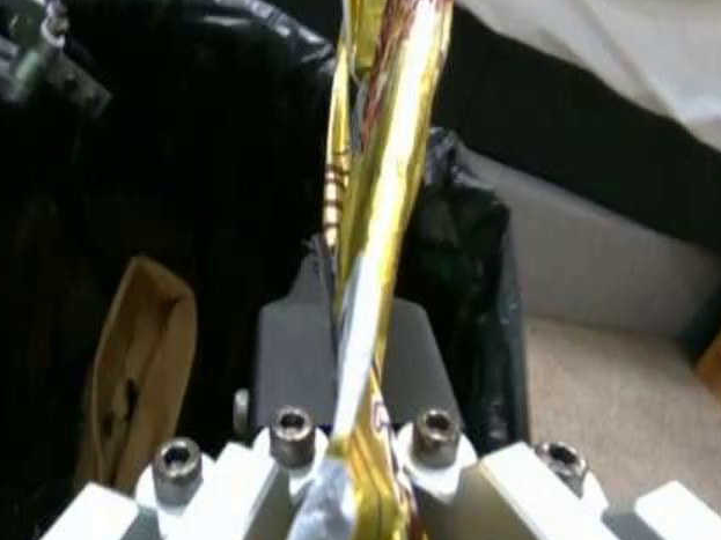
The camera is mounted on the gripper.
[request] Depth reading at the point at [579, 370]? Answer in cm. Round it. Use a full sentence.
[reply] From where the picture was taken, the point at [579, 370] is about 97 cm away.
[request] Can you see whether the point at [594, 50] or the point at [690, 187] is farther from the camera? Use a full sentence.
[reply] From the camera's viewpoint, the farther of the point at [594, 50] and the point at [690, 187] is the point at [690, 187].
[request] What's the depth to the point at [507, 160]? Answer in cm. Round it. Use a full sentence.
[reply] From the lens, the point at [507, 160] is about 88 cm away.
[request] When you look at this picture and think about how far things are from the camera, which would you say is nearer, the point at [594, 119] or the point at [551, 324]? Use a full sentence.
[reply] Of the point at [551, 324] and the point at [594, 119], the one nearer the lens is the point at [594, 119].
